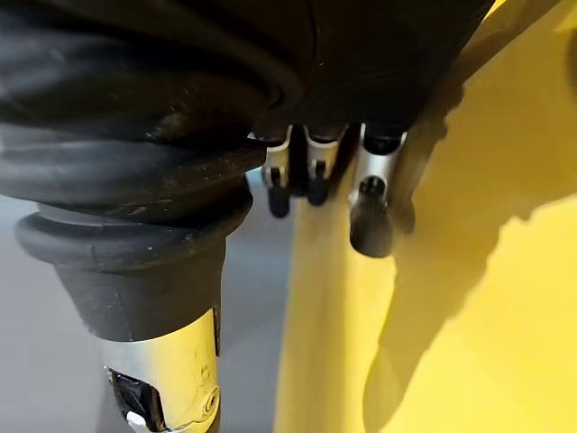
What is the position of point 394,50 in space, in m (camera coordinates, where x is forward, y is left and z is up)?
(0.069, -0.029, 0.045)

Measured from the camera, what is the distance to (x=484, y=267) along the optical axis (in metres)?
0.096

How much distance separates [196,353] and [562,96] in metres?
0.128

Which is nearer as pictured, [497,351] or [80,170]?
[80,170]

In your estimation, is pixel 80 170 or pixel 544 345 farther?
pixel 544 345

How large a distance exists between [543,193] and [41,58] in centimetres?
11.8

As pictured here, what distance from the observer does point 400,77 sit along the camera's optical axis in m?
0.080

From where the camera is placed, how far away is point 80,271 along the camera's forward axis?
5.6 centimetres

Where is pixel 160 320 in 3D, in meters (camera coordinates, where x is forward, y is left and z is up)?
(0.065, 0.029, -0.022)

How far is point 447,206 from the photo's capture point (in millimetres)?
115

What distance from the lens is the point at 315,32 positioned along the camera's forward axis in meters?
0.060

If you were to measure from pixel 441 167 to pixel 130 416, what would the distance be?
0.475 ft

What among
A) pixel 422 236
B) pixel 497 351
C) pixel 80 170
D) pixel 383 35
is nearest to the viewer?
pixel 80 170

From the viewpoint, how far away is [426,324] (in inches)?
4.76

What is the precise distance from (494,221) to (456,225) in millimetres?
16

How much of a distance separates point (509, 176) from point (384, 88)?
0.168 feet

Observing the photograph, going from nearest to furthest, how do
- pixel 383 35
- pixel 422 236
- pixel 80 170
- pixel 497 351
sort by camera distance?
pixel 80 170
pixel 383 35
pixel 497 351
pixel 422 236

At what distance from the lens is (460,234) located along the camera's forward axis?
0.353 feet

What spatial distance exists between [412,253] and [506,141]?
60 millimetres

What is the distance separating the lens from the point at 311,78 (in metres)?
0.073

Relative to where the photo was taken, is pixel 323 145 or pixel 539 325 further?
pixel 323 145

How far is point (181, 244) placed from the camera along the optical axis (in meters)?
0.057

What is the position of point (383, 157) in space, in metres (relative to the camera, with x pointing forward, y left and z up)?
(0.124, -0.046, 0.032)
